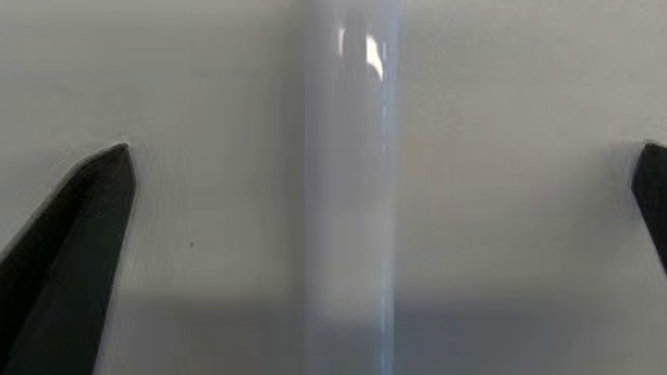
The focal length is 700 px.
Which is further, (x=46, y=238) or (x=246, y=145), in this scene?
(x=246, y=145)

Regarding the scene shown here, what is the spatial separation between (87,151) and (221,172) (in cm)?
2.6

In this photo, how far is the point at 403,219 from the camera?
13.7 cm

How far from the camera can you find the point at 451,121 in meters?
0.135

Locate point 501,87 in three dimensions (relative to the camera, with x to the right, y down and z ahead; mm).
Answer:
(32, -19, 134)

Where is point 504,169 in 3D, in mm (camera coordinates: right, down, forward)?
(33, -3, 135)

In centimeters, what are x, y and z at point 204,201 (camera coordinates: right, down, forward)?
(-2.5, 0.3, 13.8)

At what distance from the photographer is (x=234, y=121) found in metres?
0.136

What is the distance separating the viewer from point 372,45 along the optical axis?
0.131 meters

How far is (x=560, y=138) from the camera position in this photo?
134mm

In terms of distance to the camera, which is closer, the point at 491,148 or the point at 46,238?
the point at 46,238

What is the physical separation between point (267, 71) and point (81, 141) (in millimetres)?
39

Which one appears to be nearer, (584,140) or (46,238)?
(46,238)

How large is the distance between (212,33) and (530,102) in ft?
0.203

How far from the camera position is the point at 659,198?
0.113 m

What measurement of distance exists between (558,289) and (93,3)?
4.17 inches

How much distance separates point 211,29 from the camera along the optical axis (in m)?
0.134

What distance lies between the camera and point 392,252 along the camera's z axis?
0.447 ft

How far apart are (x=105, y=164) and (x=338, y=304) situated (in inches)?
1.99

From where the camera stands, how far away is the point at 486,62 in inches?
5.25

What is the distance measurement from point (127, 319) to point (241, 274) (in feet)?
0.081
